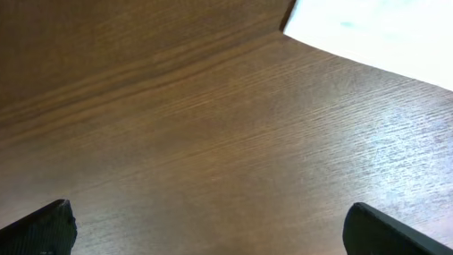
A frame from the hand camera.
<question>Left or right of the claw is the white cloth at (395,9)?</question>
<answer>right</answer>
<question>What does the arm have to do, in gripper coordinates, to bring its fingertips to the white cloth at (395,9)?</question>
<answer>right: 14.7 centimetres, up: 4.9 centimetres, forward: 17.1 centimetres</answer>
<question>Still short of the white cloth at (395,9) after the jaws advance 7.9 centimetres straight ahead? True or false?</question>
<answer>true</answer>
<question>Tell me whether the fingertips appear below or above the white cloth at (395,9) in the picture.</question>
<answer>below</answer>
